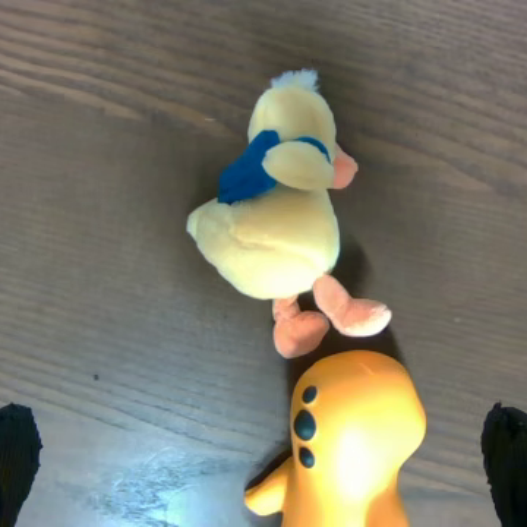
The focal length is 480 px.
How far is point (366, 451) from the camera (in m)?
0.213
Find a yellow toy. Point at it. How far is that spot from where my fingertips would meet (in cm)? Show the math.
Where the fingertips would meet: at (250, 432), depth ≈ 9.5 cm
Yellow toy: at (262, 232), depth ≈ 22.2 cm
Forward = object depth - fingertip depth = 22.2 - 9.5 = 12.7 cm
Right of the fingertips ≈ 0.4 cm
Down from the fingertips ≈ -4.9 cm
Distance = √(forward² + right² + down²) = √(12.7² + 0.4² + (-4.9)²) = 13.6 cm
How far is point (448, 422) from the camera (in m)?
0.278
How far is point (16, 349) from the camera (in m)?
0.271
